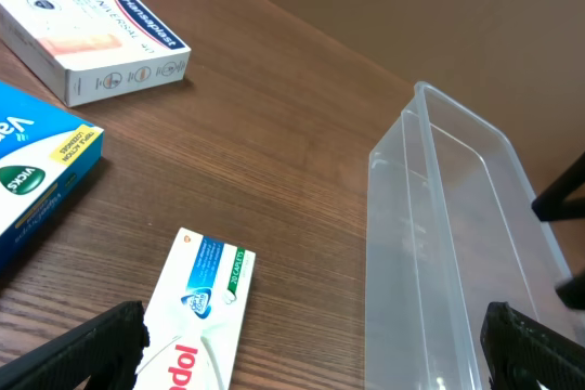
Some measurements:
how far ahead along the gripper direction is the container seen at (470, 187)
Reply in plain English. I'd say 278 mm.
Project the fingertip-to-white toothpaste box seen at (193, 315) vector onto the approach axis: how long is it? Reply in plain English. Around 70 mm forward.
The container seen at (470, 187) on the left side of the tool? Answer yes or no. No
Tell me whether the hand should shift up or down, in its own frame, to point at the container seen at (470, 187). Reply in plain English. Go down.
